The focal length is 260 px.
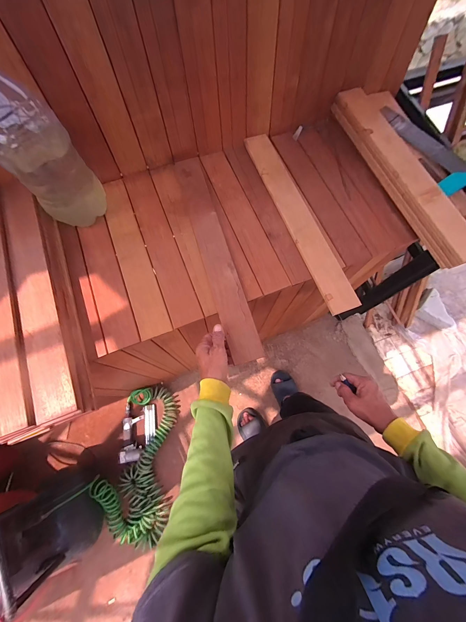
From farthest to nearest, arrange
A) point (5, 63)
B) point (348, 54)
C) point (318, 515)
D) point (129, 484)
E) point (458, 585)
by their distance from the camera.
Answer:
1. point (129, 484)
2. point (348, 54)
3. point (5, 63)
4. point (318, 515)
5. point (458, 585)

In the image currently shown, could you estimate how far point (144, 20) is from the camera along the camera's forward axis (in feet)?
1.454

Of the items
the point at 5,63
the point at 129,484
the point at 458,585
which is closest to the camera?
the point at 458,585

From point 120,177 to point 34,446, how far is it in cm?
122.8

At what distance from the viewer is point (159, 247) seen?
591mm

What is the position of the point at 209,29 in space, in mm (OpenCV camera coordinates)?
(-43, -522, 483)

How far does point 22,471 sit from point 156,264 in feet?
3.843

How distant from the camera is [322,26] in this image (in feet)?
1.775

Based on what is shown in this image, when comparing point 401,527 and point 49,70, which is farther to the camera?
point 49,70

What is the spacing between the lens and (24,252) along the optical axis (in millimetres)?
511

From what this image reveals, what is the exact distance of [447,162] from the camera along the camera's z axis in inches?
23.73

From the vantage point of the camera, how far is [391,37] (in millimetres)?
612

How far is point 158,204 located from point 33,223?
0.852 feet

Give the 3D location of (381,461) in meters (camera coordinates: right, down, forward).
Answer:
(0.203, 0.205, 0.354)

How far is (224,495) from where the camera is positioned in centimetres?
34.9

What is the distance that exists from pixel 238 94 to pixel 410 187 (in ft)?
1.424

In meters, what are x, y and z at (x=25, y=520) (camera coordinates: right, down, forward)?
(-0.637, 0.645, 0.798)

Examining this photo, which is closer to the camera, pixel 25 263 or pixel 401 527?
pixel 401 527

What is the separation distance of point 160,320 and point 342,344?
110.5 centimetres

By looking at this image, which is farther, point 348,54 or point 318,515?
point 348,54

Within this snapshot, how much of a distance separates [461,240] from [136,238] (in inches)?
26.88

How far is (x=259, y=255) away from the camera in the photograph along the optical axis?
58.9 cm

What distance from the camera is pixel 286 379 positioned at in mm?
1291
